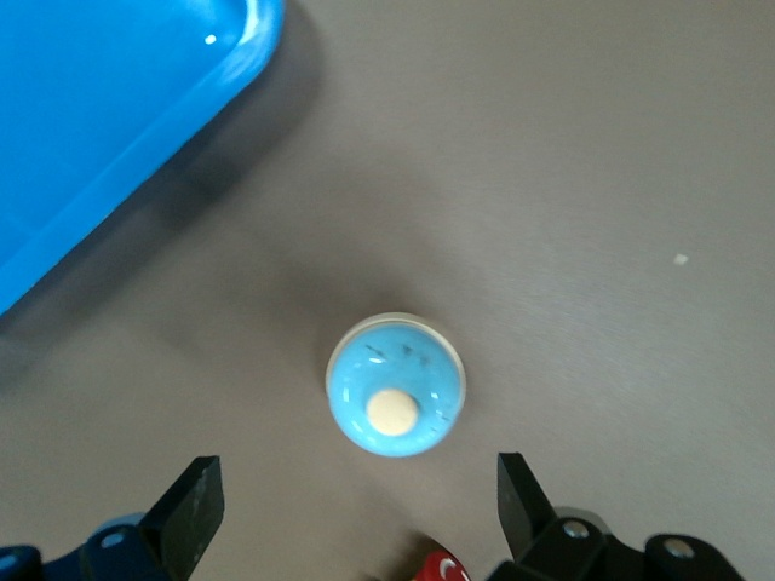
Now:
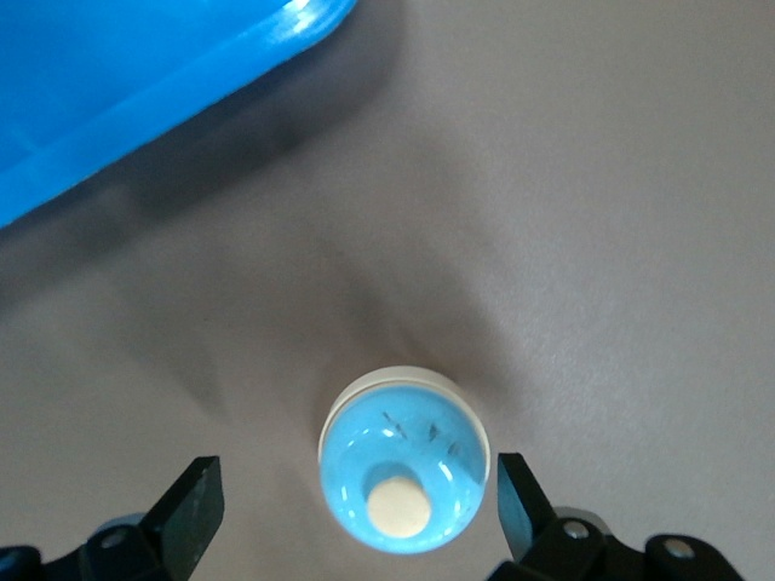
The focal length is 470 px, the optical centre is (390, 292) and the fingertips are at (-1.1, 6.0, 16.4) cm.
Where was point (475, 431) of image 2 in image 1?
[443, 348]
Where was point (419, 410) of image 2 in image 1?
[394, 339]
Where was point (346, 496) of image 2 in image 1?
[351, 414]
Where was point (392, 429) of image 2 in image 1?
[376, 356]
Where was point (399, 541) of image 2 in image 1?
[400, 440]
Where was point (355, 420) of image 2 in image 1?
[347, 358]
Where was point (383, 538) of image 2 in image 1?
[386, 438]
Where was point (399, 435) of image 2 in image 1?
[382, 359]
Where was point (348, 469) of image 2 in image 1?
[348, 394]
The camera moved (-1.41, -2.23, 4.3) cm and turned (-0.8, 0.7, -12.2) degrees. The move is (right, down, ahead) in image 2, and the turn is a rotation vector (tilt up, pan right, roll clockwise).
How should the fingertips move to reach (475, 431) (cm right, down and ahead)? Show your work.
Match in image 1: (443, 348)
Lens distortion: small
With the camera's turn undone = (443, 348) rotated by (0.8, -0.7, 12.2) degrees = (425, 351)
Parallax in y = 351 − 431 = -80 px
Pixels from centre = 351 − 292 = 59 px
Depth = (focal length × move down − pixels from centre × move ahead) / parallax = (470 × (-2.23) − 59 × 4.3) / (-80) = (-1048.1 − 253.7) / (-80) = -1301.8 / (-80) = 16.3 cm
Right of the camera = (x − centre x) × depth / focal length = (475 − 390) × 16.3 / 470 = 2.9 cm
Down from the camera = (y − centre y) × depth / focal length = (431 − 292) × 16.3 / 470 = 4.8 cm
From the fingertips = (right, down, depth) − fingertips = (2.9, 4.8, 16.3) − (-1.1, 6.0, 16.4) = (4.0, -1.2, -0.1) cm
Between the fingers? maybe
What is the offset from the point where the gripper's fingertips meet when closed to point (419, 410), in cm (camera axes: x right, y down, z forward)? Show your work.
Match in image 1: (394, 339)
Lens distortion: small
With the camera's turn undone = (394, 339) rotated by (0.8, -0.7, 12.2) degrees = (379, 332)
Parallax in y = 332 − 410 = -78 px
Pixels from centre = 332 − 292 = 40 px
Depth = (focal length × move down − pixels from centre × move ahead) / parallax = (470 × (-2.23) − 40 × 4.3) / (-78) = (-1048.1 − 172) / (-78) = -1220.1 / (-78) = 15.6 cm
Right of the camera = (x − centre x) × depth / focal length = (419 − 390) × 15.6 / 470 = 1.0 cm
Down from the camera = (y − centre y) × depth / focal length = (410 − 292) × 15.6 / 470 = 3.9 cm
From the fingertips = (right, down, depth) − fingertips = (1.0, 3.9, 15.6) − (-1.1, 6.0, 16.4) = (2.1, -2.1, -0.8) cm
Between the fingers? no
